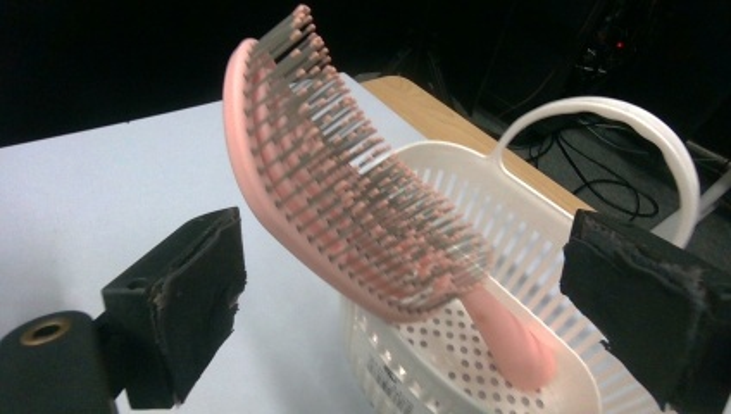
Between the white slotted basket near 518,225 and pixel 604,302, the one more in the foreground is pixel 604,302.
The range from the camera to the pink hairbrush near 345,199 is 11.4 cm.
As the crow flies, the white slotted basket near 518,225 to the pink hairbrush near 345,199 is 12.7 cm.
